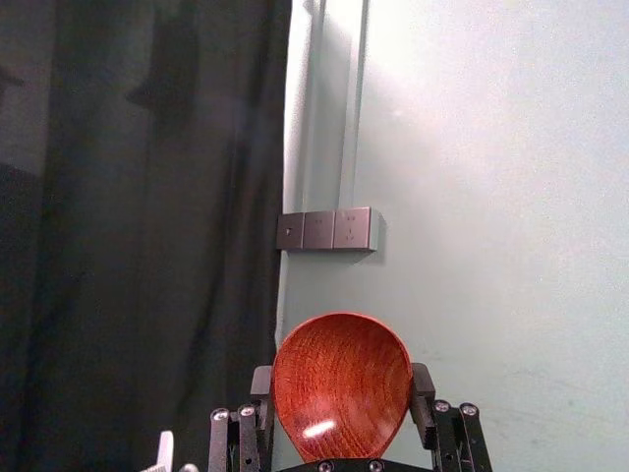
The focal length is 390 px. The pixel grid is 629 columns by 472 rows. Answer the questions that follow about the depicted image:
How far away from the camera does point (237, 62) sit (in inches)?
36.57

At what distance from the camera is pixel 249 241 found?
0.917 m

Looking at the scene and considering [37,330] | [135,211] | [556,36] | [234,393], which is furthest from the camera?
[234,393]

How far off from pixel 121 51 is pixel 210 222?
390 millimetres

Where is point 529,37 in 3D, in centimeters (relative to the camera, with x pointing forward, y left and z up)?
(66.9, -37.6, 34.7)

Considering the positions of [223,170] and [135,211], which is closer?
[135,211]

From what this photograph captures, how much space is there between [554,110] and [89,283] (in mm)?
888

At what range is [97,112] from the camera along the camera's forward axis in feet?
2.455

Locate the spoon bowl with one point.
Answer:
(340,388)

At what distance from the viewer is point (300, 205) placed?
947 millimetres

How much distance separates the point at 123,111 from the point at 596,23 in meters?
0.853

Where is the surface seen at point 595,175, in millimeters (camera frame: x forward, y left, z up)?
(582, -427, 93)

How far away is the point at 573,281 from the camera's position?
58.1 centimetres

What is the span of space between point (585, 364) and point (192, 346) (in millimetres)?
725

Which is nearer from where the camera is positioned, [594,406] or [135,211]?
[594,406]

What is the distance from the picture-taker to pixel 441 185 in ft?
2.407

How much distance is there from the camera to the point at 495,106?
69.1cm

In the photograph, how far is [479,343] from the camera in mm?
654
